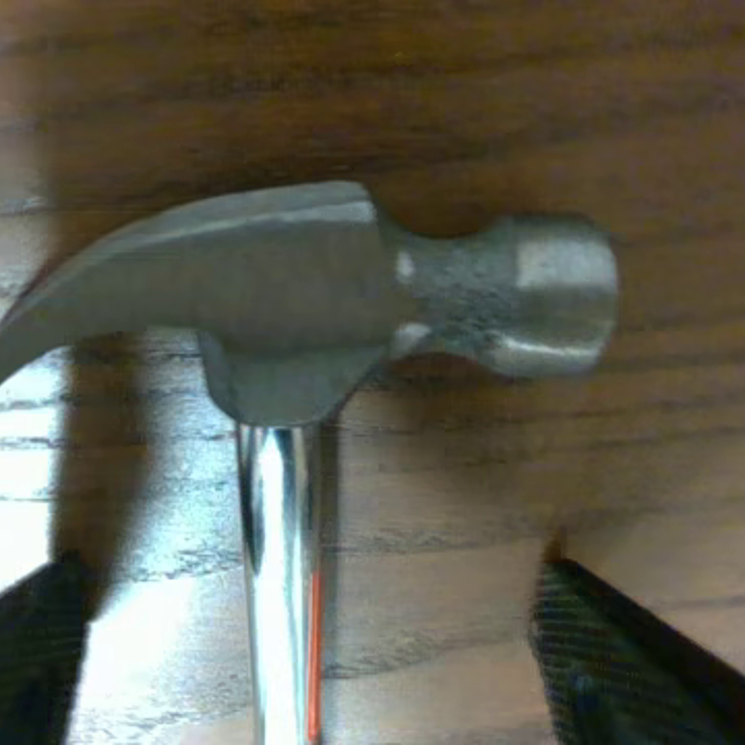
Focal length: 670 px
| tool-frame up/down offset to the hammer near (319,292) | up: 5.2 centimetres |
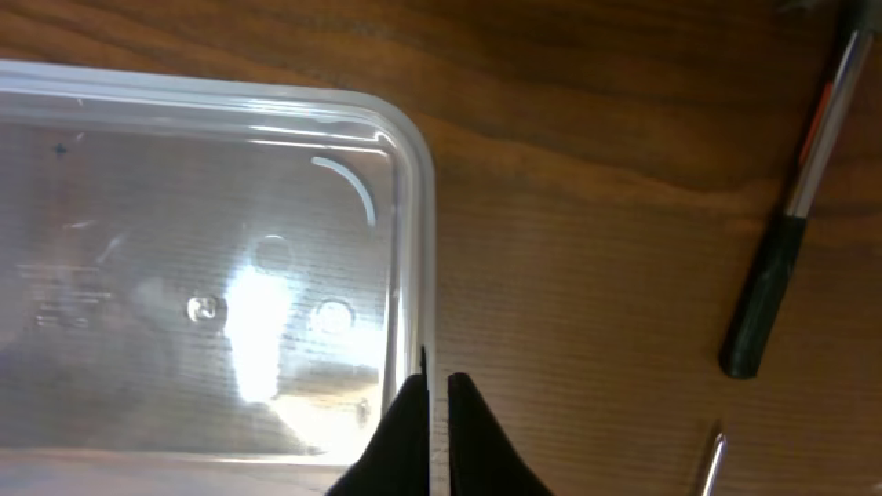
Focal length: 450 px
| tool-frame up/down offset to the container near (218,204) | up: 0.5 centimetres |
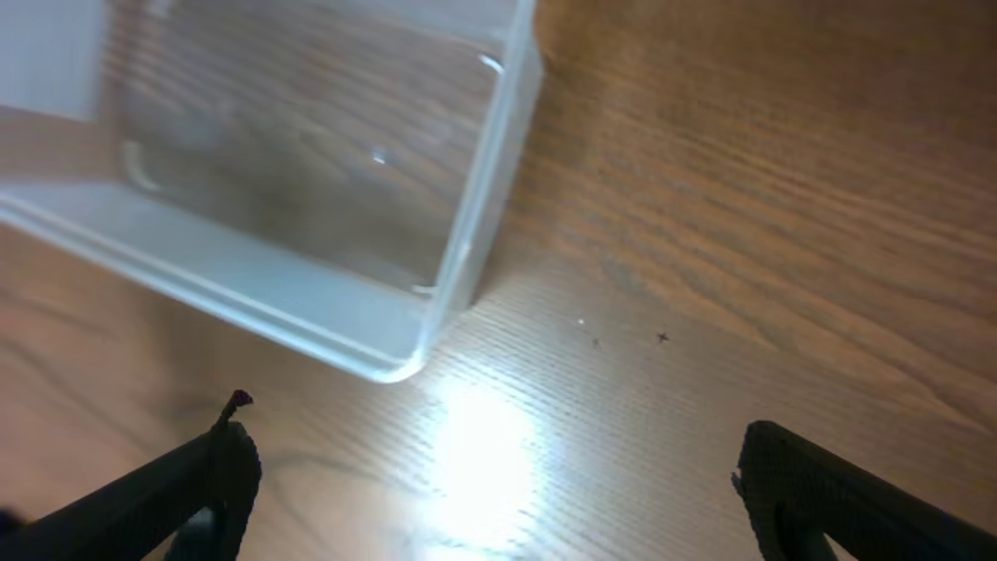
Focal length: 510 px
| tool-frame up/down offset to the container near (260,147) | up: 1.1 centimetres |
